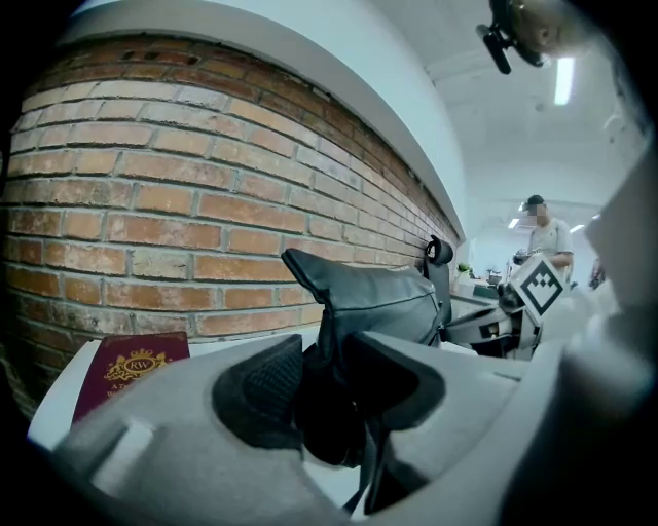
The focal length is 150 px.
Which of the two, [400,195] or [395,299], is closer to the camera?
[395,299]

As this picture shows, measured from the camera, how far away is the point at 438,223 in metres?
1.13

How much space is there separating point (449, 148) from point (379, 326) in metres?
1.47

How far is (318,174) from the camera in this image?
1.242 feet

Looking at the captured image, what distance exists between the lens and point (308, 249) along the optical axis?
389 mm

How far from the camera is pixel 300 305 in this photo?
39.3cm

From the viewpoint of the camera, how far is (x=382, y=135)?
0.47 meters

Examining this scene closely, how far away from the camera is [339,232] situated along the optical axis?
1.472 ft

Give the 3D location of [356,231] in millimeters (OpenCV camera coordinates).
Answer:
(88, -94, 492)

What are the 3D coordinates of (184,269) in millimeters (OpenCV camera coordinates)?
(-264, 17, 223)

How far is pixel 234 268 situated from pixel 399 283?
11.61 inches

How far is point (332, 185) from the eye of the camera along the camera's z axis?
0.41 m

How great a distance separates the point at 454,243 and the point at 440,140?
1.66 meters

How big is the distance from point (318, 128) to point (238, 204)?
31.0 centimetres

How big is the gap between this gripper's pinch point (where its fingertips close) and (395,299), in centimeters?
7.7

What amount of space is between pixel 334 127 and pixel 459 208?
1378mm

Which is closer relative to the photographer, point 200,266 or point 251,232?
point 200,266

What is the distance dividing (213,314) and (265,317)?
0.12 metres

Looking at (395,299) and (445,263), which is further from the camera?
(445,263)

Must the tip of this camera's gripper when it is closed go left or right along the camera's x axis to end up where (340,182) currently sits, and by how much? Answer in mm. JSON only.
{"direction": "right", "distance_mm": 27}

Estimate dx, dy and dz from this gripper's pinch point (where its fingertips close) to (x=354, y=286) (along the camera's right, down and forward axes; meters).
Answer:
(0.013, -0.032, 0.018)

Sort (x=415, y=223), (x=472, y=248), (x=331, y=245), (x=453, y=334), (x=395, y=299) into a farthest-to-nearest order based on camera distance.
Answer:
1. (x=472, y=248)
2. (x=415, y=223)
3. (x=331, y=245)
4. (x=453, y=334)
5. (x=395, y=299)

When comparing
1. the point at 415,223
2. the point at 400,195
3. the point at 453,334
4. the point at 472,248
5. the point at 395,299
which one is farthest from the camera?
the point at 472,248

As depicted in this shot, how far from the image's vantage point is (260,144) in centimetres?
27.7

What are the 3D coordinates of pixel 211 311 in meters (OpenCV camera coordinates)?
(-0.236, 0.103, 0.260)

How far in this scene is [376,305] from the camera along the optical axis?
0.13 metres

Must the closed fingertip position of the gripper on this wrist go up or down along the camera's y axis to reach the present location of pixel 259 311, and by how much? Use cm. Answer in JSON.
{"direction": "down", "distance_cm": 6.3}
